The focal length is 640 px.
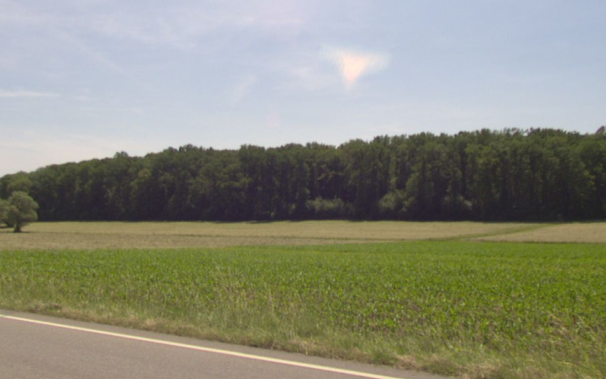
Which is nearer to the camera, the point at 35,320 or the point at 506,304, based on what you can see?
the point at 35,320

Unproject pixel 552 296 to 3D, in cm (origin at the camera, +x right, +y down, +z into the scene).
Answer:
(838, 355, 2201)

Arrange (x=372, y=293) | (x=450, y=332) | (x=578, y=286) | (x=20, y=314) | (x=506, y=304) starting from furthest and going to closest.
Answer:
1. (x=578, y=286)
2. (x=372, y=293)
3. (x=506, y=304)
4. (x=450, y=332)
5. (x=20, y=314)

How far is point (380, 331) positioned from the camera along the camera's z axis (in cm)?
1654

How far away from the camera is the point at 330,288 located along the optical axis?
25351 mm

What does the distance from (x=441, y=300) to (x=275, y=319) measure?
1208cm

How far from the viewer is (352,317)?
17316 mm

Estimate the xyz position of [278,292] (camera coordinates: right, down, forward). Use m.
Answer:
(-1.03, 4.13, 25.91)

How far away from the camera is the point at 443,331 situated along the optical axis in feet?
51.9

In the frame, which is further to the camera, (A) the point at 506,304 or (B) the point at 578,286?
(B) the point at 578,286

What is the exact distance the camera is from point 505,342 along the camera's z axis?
13.7m

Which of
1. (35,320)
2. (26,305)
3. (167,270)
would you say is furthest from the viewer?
(167,270)

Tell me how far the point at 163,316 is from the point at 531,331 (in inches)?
348

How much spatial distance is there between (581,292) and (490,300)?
187 inches

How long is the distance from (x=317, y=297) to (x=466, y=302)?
521 centimetres

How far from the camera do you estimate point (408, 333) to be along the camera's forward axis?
16424 millimetres

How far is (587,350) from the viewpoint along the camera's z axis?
1276 cm

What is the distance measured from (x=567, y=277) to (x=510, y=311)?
43.7 feet

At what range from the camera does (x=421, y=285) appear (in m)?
24.8

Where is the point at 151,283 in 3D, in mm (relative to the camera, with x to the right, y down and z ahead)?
(-6858, 4150, 28029)

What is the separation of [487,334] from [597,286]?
44.1 feet

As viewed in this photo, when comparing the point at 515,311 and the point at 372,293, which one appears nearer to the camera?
the point at 515,311

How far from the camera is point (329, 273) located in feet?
106
